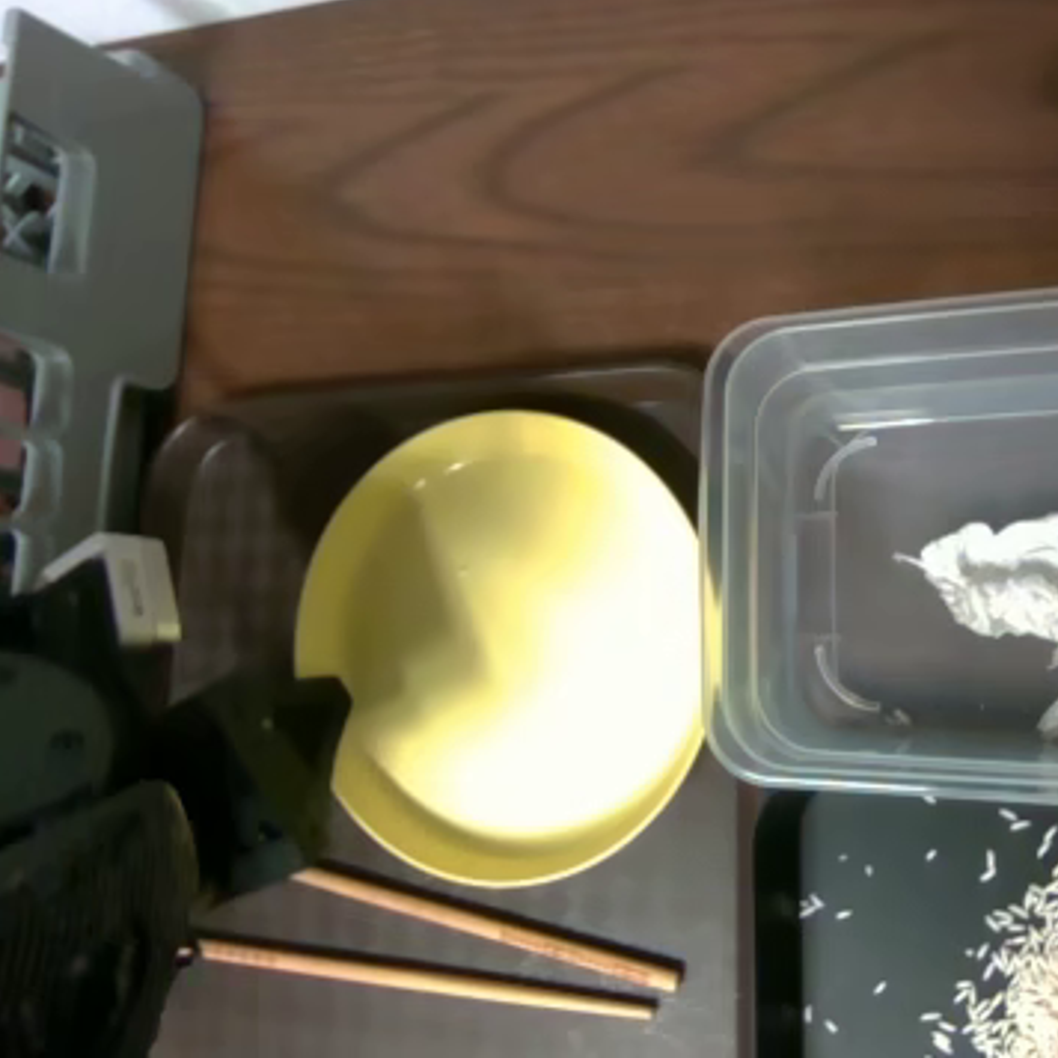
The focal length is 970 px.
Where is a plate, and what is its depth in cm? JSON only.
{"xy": [500, 598], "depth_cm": 40.2}
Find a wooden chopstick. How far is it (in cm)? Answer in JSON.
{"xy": [652, 973], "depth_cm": 35.9}
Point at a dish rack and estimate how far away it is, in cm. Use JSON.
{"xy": [13, 179], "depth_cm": 41.1}
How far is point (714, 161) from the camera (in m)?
0.405
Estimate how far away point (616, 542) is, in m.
0.384
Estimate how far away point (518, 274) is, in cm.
42.6
